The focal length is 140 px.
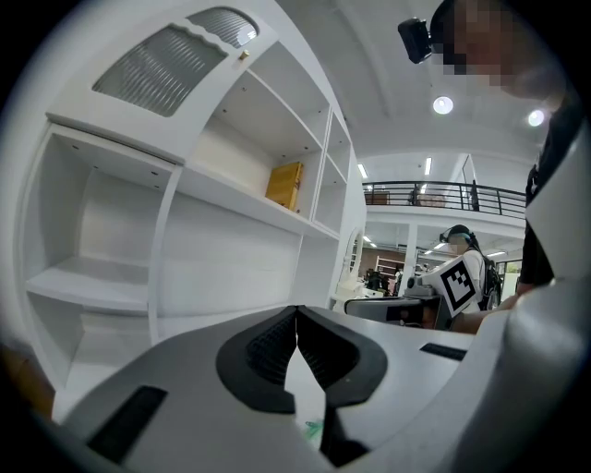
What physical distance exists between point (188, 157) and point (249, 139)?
0.440 meters

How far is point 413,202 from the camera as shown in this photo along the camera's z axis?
3.356 meters

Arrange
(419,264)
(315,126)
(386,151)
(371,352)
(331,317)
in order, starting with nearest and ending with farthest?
(371,352), (331,317), (315,126), (419,264), (386,151)

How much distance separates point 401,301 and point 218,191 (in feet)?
1.366

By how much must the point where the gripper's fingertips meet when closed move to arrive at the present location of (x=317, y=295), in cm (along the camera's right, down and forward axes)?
(12.0, 26.9, 63.3)

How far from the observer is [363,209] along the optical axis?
2.123 meters

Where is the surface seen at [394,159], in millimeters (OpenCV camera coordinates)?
(3400, -2661, 3770)

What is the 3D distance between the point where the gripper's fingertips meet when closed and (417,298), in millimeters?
184

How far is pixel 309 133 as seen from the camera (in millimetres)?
445

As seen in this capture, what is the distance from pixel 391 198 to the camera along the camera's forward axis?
379.2cm

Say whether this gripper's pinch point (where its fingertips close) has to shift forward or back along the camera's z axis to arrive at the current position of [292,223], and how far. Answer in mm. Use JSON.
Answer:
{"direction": "forward", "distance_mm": 428}

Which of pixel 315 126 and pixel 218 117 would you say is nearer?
pixel 218 117

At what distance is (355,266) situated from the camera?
201.4cm

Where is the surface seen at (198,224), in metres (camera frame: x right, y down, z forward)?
(-0.334, -0.048, 0.429)

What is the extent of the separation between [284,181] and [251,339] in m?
0.587

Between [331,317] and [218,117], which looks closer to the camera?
[331,317]

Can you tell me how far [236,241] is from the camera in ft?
1.814

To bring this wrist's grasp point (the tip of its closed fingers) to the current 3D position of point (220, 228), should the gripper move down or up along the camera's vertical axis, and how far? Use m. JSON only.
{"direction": "up", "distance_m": 0.088}

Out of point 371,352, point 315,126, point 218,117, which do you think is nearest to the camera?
point 371,352

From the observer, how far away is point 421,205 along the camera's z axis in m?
3.166

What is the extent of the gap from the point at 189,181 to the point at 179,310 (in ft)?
1.450

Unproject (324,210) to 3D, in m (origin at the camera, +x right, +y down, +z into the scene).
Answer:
(0.176, -0.161, 0.795)

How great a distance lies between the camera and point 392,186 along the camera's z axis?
3878 mm

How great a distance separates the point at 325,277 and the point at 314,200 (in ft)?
1.422

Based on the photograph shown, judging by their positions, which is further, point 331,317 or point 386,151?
point 386,151

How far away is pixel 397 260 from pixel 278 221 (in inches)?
243.77

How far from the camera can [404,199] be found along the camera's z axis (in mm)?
3498
